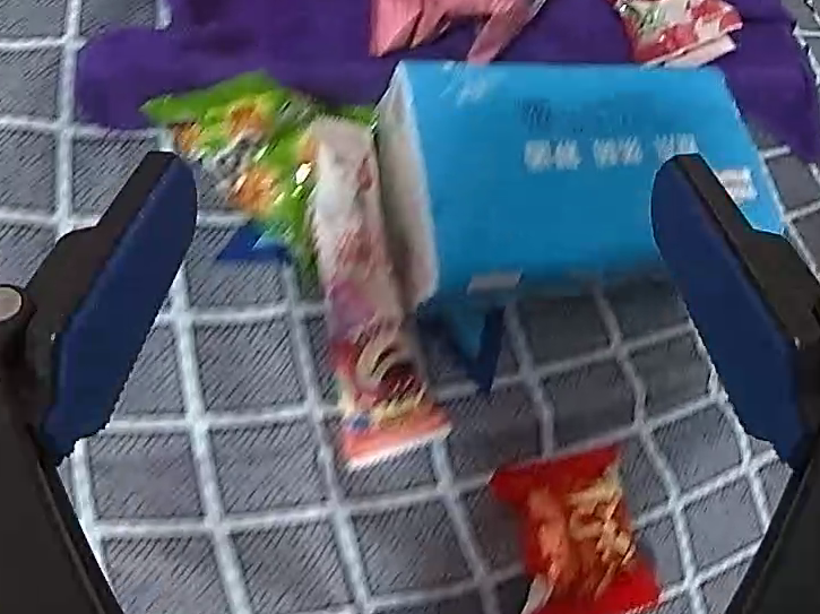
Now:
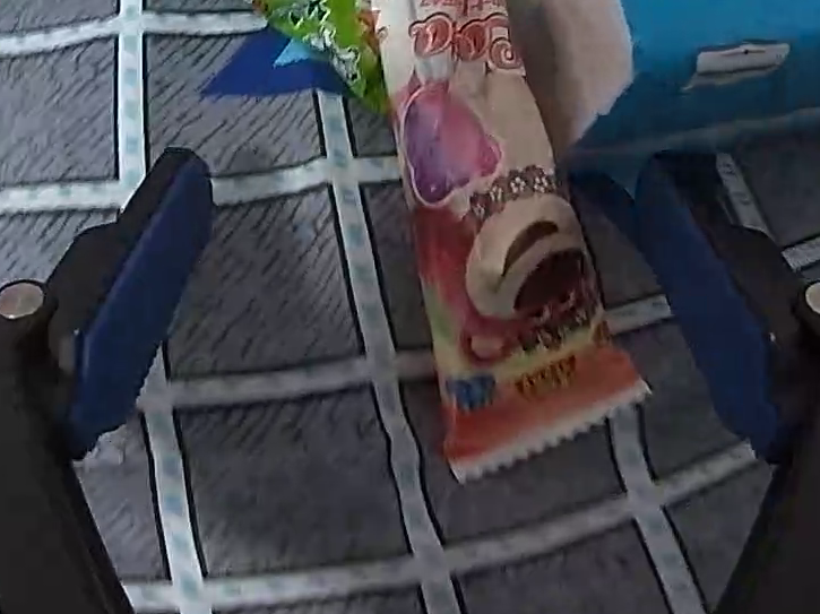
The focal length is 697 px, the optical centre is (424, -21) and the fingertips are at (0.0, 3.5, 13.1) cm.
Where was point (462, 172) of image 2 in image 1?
[356, 319]
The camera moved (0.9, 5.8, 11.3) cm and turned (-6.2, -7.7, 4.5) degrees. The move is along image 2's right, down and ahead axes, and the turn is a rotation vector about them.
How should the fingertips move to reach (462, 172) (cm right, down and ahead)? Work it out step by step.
Same point in image 1: (356, 319)
Lens distortion: too large to triangulate
Depth by eye ~ 10.7 cm
Right of the camera = (x - centre x) * depth / focal length = (462 - 424) * 10.7 / 697 = 0.6 cm
Down from the camera = (y - centre y) * depth / focal length = (172 - (-21)) * 10.7 / 697 = 3.0 cm
From the fingertips = (right, down, depth) - fingertips = (0.6, 3.0, 10.7) - (0.0, 3.5, 13.1) = (0.6, -0.5, -2.4) cm
Is that point where the fingertips would close? maybe
